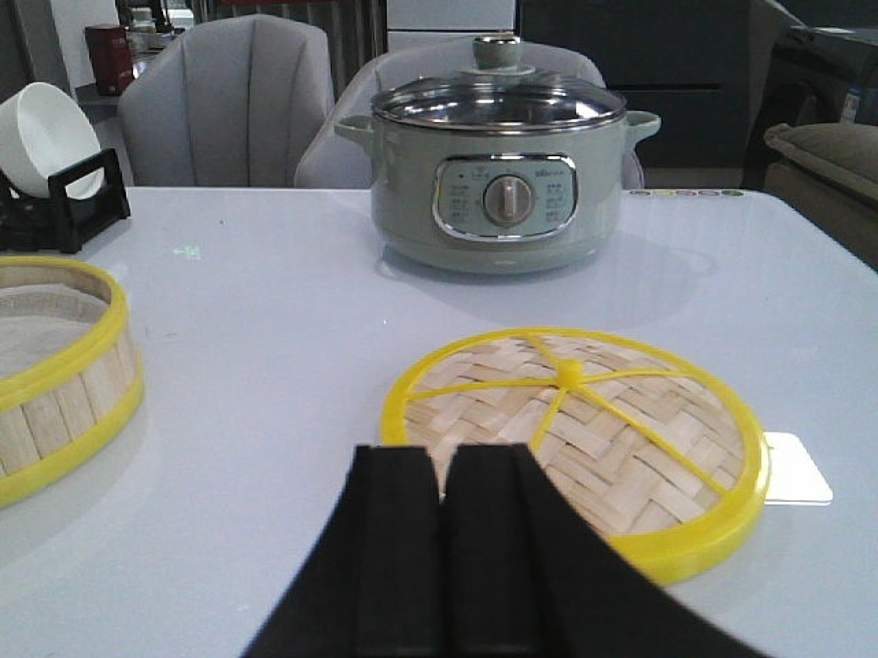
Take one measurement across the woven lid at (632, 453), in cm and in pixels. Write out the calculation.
Physical size ≈ 21.7 cm
Edges: (421, 360), (759, 509)
Apparent size = sqrt((759 - 421)^2 + (509 - 360)^2) = 369 px
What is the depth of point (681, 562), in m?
0.309
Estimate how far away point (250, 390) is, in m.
0.463
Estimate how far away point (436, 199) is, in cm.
57.1
